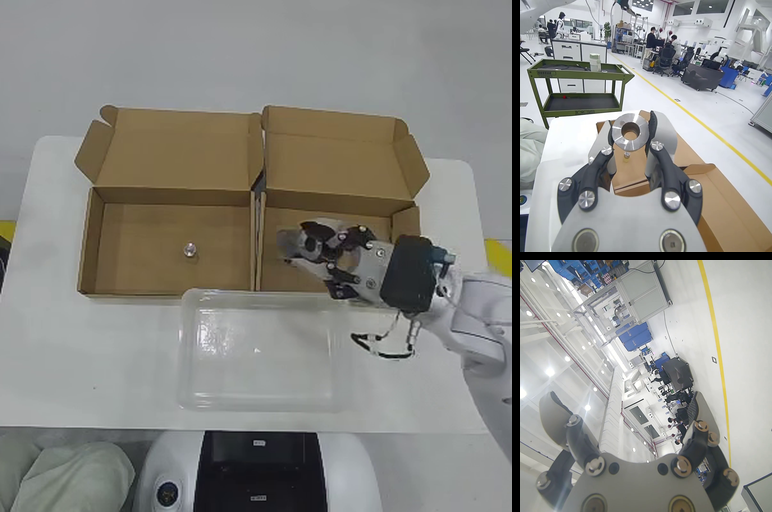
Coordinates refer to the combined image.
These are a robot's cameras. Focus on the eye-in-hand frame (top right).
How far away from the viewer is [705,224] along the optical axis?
312mm

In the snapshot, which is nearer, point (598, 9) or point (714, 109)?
point (714, 109)

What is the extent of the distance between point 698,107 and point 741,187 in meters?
1.778

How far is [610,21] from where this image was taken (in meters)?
5.468

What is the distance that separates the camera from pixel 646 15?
6.073 meters

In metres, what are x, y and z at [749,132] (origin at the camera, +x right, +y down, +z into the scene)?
(1.960, 0.131, 2.220)

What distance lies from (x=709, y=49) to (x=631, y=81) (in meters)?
2.902

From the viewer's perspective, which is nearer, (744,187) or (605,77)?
(605,77)

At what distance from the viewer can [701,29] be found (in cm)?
605.7

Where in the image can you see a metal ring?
(619, 139)

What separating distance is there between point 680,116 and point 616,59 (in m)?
4.242

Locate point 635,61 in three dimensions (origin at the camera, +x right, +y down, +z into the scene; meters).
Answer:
(-0.530, -3.123, 5.355)

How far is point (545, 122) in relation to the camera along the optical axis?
808 millimetres

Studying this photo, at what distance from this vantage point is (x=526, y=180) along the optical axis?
0.462 metres

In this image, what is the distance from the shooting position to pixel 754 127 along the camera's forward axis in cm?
245.3

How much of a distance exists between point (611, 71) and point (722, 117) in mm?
2459

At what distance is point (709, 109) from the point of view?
8.808ft

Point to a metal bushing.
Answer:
(628, 144)

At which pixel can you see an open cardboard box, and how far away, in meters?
(715, 214), 0.352 meters

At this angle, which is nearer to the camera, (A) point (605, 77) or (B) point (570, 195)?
(B) point (570, 195)
